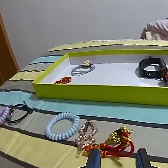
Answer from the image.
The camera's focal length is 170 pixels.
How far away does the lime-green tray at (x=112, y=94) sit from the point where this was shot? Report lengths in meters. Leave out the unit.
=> 0.260
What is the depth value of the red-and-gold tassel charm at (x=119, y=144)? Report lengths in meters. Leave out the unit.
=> 0.180
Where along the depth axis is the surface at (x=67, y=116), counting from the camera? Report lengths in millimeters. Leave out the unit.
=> 265
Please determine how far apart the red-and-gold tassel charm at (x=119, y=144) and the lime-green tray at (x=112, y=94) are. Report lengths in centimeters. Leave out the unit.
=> 9.5
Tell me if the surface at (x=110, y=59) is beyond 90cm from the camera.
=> No
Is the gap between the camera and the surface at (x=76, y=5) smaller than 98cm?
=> No
